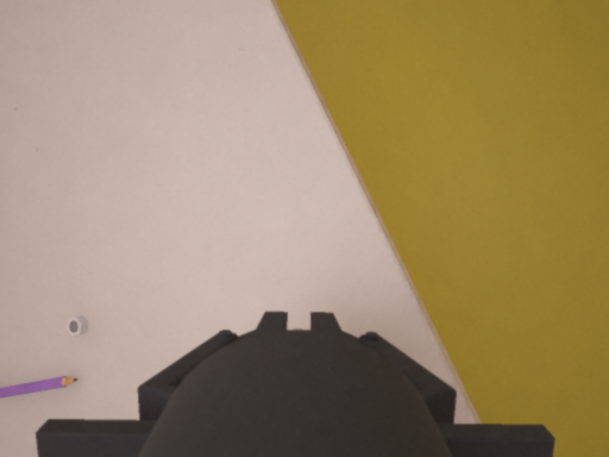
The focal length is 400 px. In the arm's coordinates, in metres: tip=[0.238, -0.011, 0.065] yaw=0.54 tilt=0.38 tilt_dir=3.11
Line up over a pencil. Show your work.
Pencil: at (36, 386)
Where the gripper would land: (339, 302)
Error right in the picture ≈ -0.230 m
Error up in the picture ≈ -0.075 m
Picture right, in the arm's axes = (cos(yaw), sin(yaw)) = (cos(0.54), sin(0.54)) = (0.858, 0.514)
Picture up, in the arm's axes = (-sin(yaw), cos(yaw)) = (-0.514, 0.858)
Move = error right · picture right + error up · picture up = -0.230 · (0.858, 0.514) + (-0.075) · (-0.514, 0.858) = (-0.159, -0.183) m
Goal = tip + move = (0.238, -0.011) + (-0.159, -0.183) = (0.079, -0.194) m
Distance to move = √((-0.159)² + (-0.183)²) = 0.242 m
Already lined up (within 0.02 m)? 0.242 ≥ 0.02, so no
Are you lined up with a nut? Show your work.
Nut: at (74, 327)
Where the gripper would land: (339, 302)
Error right in the picture ≈ -0.200 m
Error up in the picture ≈ -0.030 m
Picture right, in the arm's axes = (cos(yaw), sin(yaw)) = (cos(0.54), sin(0.54)) = (0.858, 0.514)
Picture up, in the arm's axes = (-sin(yaw), cos(yaw)) = (-0.514, 0.858)
Move = error right · picture right + error up · picture up = -0.200 · (0.858, 0.514) + (-0.030) · (-0.514, 0.858) = (-0.156, -0.129) m
Goal = tip + move = (0.238, -0.011) + (-0.156, -0.129) = (0.082, -0.140) m
Distance to move = √((-0.156)² + (-0.129)²) = 0.202 m
Lined up (within 0.02 m)? 0.202 ≥ 0.02, so no
